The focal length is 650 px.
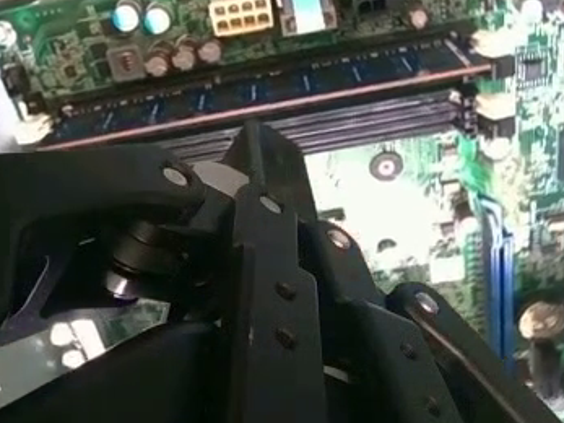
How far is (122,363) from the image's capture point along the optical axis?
7.6 centimetres

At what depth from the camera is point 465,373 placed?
0.106 m

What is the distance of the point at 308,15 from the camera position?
182 millimetres

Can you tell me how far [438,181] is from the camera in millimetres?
239

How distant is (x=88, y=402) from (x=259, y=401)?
18 millimetres

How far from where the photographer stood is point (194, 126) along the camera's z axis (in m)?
0.213

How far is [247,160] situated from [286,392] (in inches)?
2.97

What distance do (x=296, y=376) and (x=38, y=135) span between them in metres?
0.155

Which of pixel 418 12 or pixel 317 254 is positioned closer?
pixel 317 254

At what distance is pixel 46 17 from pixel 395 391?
17.1 cm

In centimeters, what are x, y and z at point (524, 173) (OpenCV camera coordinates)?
(8.8, -1.4, 23.8)

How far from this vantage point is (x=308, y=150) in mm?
224

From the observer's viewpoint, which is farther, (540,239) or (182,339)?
(540,239)

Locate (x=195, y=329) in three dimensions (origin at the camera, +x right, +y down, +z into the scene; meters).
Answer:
(-0.012, 0.016, 0.087)

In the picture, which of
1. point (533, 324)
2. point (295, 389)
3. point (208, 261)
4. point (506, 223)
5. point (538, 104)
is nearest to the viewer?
point (295, 389)

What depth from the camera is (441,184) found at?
9.43 inches

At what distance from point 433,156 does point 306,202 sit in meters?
0.111

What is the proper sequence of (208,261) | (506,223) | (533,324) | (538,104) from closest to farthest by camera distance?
(208,261) → (538,104) → (506,223) → (533,324)

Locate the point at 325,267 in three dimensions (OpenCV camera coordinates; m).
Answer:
(0.007, 0.010, 0.113)

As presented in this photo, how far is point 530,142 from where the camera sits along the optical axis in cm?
23.2

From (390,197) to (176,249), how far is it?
14.6 centimetres

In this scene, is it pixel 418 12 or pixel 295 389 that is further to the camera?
pixel 418 12

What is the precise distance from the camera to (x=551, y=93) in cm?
22.2
